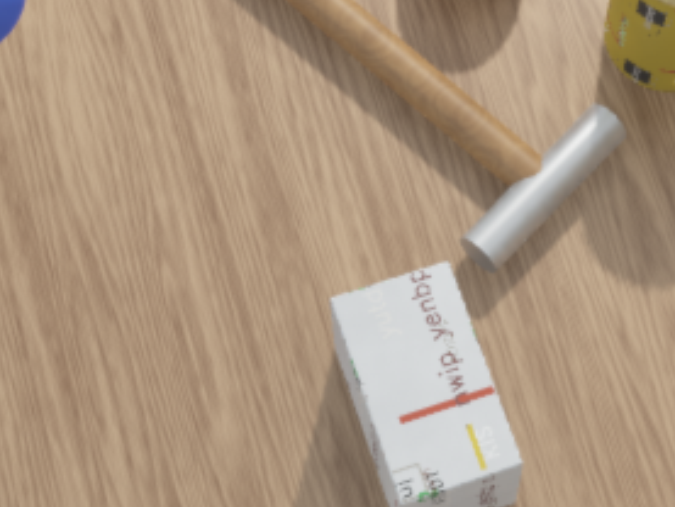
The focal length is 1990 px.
the depth at the box @ (425,400)?
Options: 210.9 cm | 449.5 cm | 99.0 cm | 958.0 cm
99.0 cm
Tell me how far into the scene the hammer @ (415,79) sits, measured from the camera.
Options: 23.7 cm | 111.2 cm | 66.5 cm | 39.7 cm
111.2 cm
Is the gap between the camera and the point at (395,327) smaller than 50 cm?
Options: Yes | No
No
At what distance from the camera does the point at (581,503) appear?
Options: 167.2 cm | 426.1 cm | 266.9 cm | 104.7 cm
104.7 cm
Estimate depth: the point at (537,442).
Options: 51.8 cm | 25.3 cm | 106.0 cm | 217.0 cm
106.0 cm
Depth reading at the point at (615,40)?
Options: 67.0 cm | 307.9 cm | 111.4 cm | 185.2 cm
111.4 cm
What distance separates the point at (473,369) from the camera?
Options: 99.5 cm | 25.6 cm | 50.5 cm | 196.0 cm
99.5 cm
